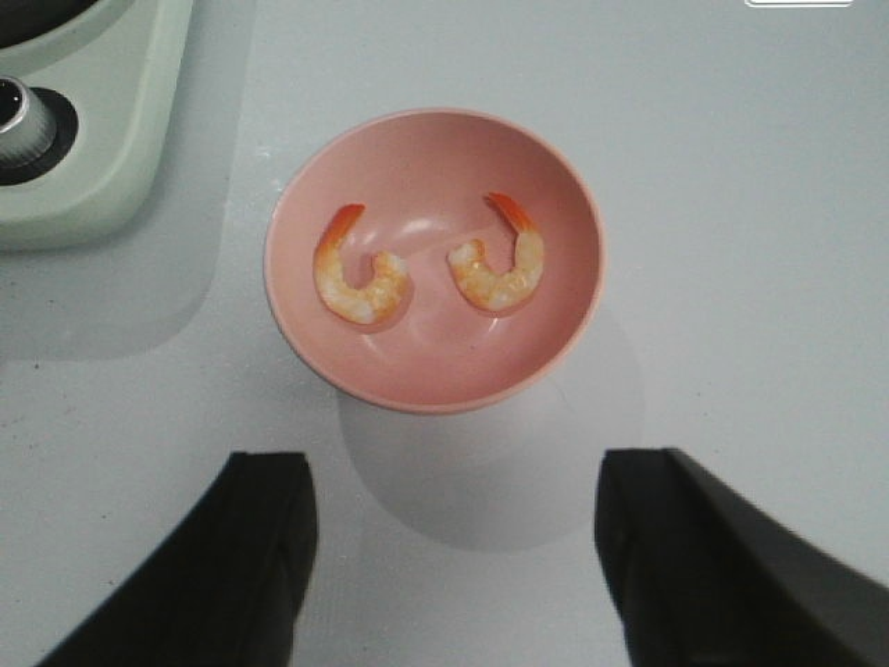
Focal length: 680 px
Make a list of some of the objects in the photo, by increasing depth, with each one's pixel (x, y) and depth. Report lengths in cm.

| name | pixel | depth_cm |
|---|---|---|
| light green stove | [88, 88] | 30.8 |
| orange shrimp | [375, 302] | 31.1 |
| orange shrimp | [474, 277] | 31.8 |
| pink bowl | [422, 177] | 31.8 |

